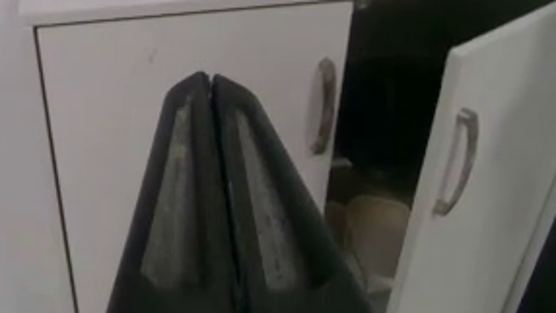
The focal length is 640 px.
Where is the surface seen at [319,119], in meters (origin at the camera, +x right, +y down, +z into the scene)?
(0.033, -0.032, 0.565)

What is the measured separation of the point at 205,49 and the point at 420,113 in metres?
0.293

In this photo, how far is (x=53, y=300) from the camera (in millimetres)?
960

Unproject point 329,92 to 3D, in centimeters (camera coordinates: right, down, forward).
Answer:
(4.0, -5.3, 53.9)

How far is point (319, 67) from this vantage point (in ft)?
1.754

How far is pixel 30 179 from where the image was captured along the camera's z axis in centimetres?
80.4

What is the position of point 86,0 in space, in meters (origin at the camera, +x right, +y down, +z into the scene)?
(-0.143, -0.117, 0.454)

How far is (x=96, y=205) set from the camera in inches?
22.54

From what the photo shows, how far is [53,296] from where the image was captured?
95.4 centimetres

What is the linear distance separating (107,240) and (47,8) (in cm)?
25.0

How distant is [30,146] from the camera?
2.534ft

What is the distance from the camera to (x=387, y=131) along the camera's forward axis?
682mm

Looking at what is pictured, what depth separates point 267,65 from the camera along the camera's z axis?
0.520 metres

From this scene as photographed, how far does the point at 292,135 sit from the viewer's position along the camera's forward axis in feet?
1.850
